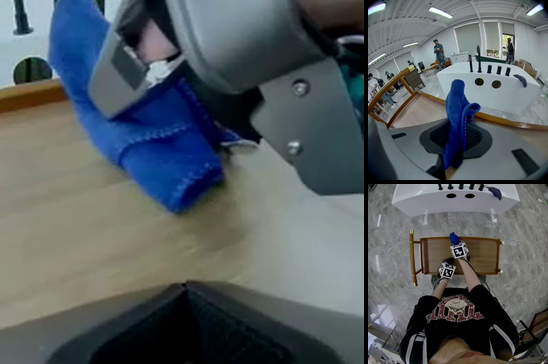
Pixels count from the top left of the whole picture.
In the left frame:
Input: How far is it from the spot at (234, 68) over to the cloth @ (143, 111)?
Output: 0.08 m
Input: How far is it from the spot at (62, 68) over to the spot at (103, 295)?
Output: 0.14 m
Input: How far is it from the spot at (339, 129) over to the spot at (134, 181)?
Output: 0.11 m
Input: How far is it from the spot at (347, 215) over to the spot at (305, 228)?
Output: 0.04 m
Input: What's the camera depth reading for the spot at (134, 181)?
Output: 0.15 m
Input: How far from the camera would you say the cloth @ (143, 111) is?
Output: 0.14 m
Input: From where this photo was taken, how far away is the spot at (339, 129)?
Output: 0.08 m
Input: Determine whether the spot at (234, 68) or the spot at (305, 228) is closer to the camera.
Output: The spot at (234, 68)
